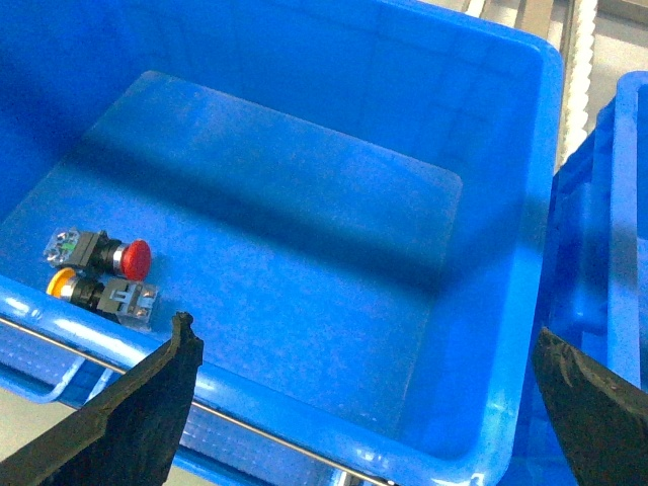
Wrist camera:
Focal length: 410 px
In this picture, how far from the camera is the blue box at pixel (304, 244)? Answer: Roughly 39.3 centimeters
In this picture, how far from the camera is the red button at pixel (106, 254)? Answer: Roughly 33.4 centimeters
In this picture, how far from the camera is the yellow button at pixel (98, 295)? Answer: Roughly 31.3 centimeters
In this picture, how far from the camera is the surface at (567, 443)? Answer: Roughly 8.8 centimeters
